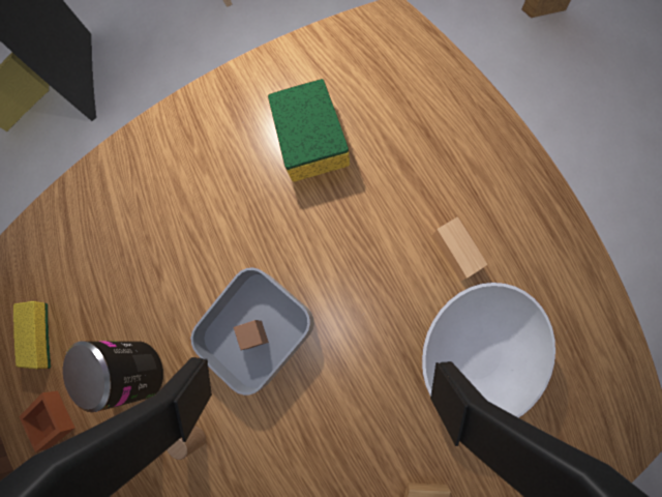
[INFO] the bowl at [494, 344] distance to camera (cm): 33
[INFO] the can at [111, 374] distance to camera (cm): 26
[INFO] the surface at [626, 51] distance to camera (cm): 114
